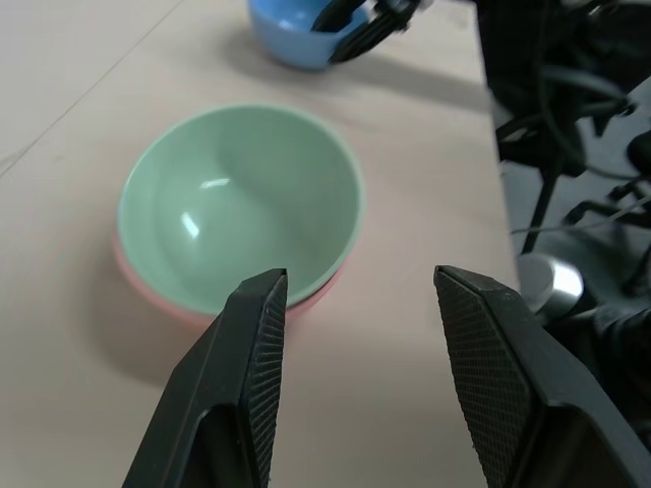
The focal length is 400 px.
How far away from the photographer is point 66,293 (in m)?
0.243

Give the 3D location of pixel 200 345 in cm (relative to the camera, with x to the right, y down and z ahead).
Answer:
(-2.2, 1.7, 7.0)

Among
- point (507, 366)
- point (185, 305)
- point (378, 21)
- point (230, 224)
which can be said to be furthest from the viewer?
point (378, 21)

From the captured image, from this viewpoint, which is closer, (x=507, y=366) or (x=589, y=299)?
(x=507, y=366)

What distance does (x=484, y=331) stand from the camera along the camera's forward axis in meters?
0.073

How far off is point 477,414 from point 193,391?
52 millimetres

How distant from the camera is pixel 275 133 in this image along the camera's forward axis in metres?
0.257

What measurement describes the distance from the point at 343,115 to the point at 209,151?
0.601 ft

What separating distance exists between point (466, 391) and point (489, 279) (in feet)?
0.080

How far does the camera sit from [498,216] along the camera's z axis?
36.3cm

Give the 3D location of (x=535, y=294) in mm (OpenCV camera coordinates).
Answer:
(234, 54, 444)

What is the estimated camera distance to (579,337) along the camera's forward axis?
37.5 centimetres

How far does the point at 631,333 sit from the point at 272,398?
14.60 inches

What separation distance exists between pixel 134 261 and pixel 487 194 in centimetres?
30.9

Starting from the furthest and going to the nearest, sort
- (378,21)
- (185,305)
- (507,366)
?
(378,21) > (185,305) > (507,366)

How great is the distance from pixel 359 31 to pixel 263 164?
202 millimetres

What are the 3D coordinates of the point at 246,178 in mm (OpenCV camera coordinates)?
(-54, -46, 275)

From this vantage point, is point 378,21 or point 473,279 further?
point 378,21

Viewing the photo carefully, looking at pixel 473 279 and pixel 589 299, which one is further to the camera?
pixel 589 299

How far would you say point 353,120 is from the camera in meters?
0.399

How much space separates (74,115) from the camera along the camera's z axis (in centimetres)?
33.9

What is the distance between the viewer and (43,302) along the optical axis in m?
0.238

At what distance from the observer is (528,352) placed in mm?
64
